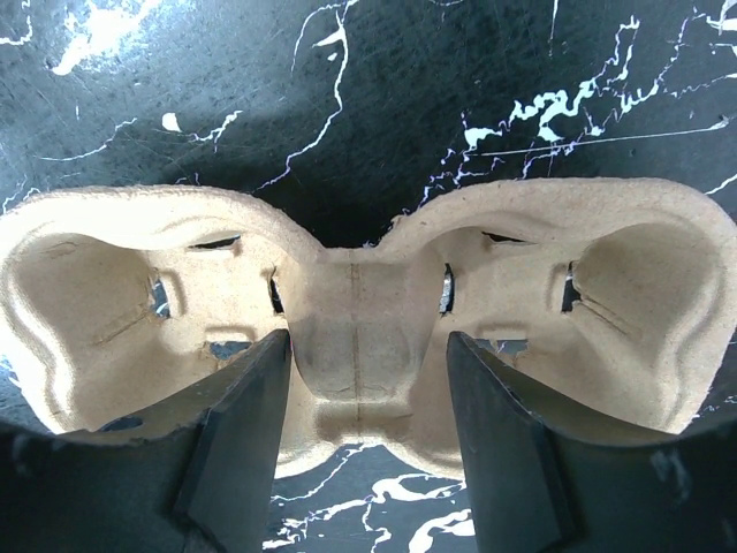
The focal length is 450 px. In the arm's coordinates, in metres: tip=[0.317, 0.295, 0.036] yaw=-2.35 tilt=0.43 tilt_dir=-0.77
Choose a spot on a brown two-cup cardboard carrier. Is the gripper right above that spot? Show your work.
Brown two-cup cardboard carrier: pixel (358, 289)
Spot straight below the gripper: (367, 340)
Offset right in the picture: about -0.002 m
Offset up in the picture: about 0.028 m
Picture right, in the arm's axes = (cos(yaw), sin(yaw)) = (cos(-2.35), sin(-2.35)) = (-0.703, -0.711)
Picture up, in the arm's axes = (-sin(yaw), cos(yaw)) = (0.711, -0.703)
Move = offset right * picture right + offset up * picture up = -0.002 * (-0.703, -0.711) + 0.028 * (0.711, -0.703) = (0.021, -0.018) m
New position = tip + move = (0.317, 0.295) + (0.021, -0.018) = (0.338, 0.277) m
Length of the move = sqrt(0.021^2 + (-0.018)^2) = 0.028 m
Lined up (within 0.02 m)? 0.028 >= 0.02, so no
